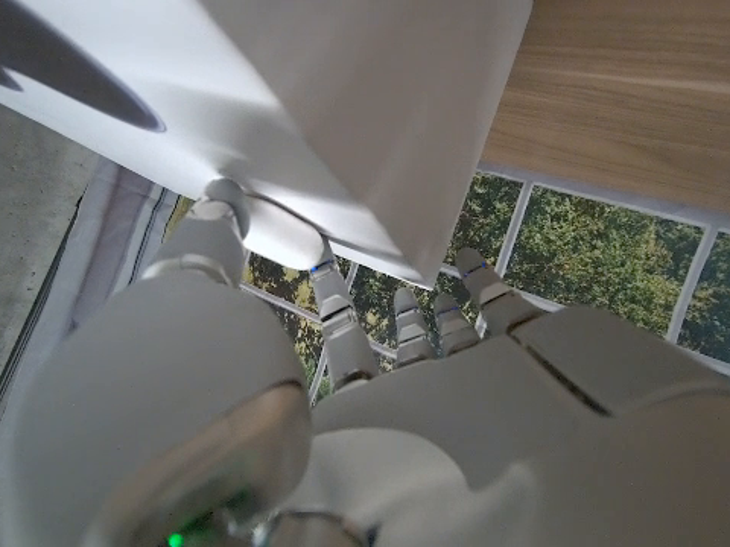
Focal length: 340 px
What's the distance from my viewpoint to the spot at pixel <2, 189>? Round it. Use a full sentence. Seen from the camera, the spot at pixel <2, 189> lies at a depth of 0.69 meters.
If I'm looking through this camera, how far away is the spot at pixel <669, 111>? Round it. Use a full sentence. Looking through the camera, the spot at pixel <669, 111> is about 0.27 meters away.
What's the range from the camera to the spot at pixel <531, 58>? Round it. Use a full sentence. Looking through the camera, the spot at pixel <531, 58> is about 0.28 meters away.
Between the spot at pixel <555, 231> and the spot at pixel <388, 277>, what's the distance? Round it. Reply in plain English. Straight-line distance, the spot at pixel <555, 231> to the spot at pixel <388, 277>: 0.22 meters.
